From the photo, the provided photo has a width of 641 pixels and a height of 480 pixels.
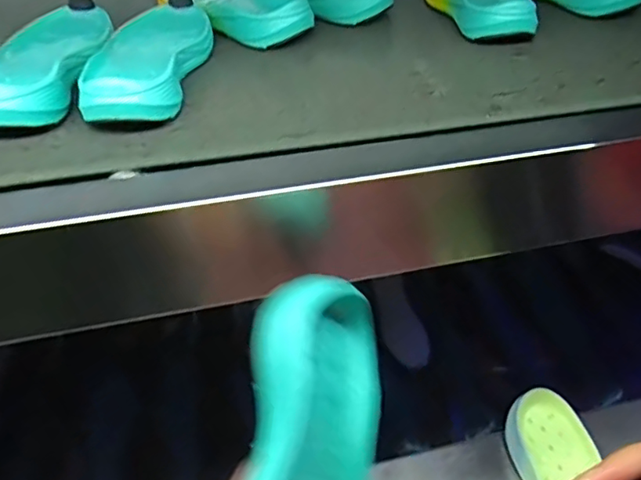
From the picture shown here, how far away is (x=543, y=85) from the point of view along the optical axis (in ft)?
1.603

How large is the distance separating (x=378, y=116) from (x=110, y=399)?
57.2cm

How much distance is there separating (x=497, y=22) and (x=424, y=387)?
0.551 metres

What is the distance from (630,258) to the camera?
0.872m

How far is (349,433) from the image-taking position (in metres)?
0.348

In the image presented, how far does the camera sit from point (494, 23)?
21.53 inches

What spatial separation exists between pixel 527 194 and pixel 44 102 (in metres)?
0.639

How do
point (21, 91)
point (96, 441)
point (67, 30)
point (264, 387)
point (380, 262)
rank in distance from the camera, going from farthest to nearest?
1. point (380, 262)
2. point (96, 441)
3. point (67, 30)
4. point (21, 91)
5. point (264, 387)

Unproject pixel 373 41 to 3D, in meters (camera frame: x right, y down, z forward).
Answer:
(0.058, -0.214, 0.605)

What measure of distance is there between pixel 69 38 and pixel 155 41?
3.27 inches

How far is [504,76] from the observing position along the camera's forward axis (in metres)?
0.500

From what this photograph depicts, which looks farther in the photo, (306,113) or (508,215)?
(508,215)

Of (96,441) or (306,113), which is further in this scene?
(96,441)

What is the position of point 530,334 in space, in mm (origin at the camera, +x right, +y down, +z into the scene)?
(348, 157, 916)

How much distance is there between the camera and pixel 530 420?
666 mm

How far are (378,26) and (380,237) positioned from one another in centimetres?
35.2

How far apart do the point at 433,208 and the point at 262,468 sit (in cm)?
62.7

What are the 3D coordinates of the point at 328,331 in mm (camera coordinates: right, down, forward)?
(6, 58, 359)

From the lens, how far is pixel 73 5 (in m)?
0.578

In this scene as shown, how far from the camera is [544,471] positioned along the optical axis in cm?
62.7

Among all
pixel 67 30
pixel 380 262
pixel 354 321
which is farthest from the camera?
pixel 380 262

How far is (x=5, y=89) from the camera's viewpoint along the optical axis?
42.6 centimetres
